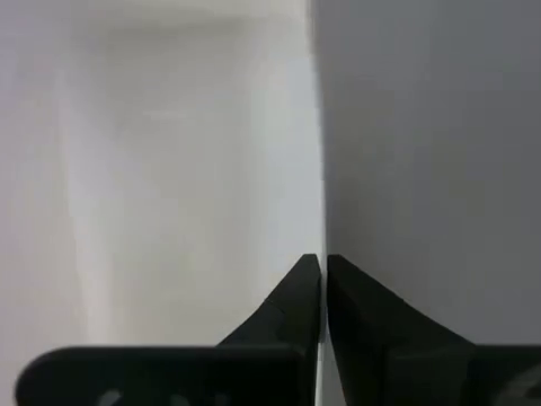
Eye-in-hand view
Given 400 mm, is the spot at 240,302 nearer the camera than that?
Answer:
Yes.
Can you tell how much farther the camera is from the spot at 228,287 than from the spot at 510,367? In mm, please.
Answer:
152 mm.
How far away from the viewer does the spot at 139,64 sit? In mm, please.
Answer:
177 mm.
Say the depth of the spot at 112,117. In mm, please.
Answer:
182 mm.
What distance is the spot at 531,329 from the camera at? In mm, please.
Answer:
172 mm.
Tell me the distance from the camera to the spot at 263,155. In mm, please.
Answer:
177 mm.
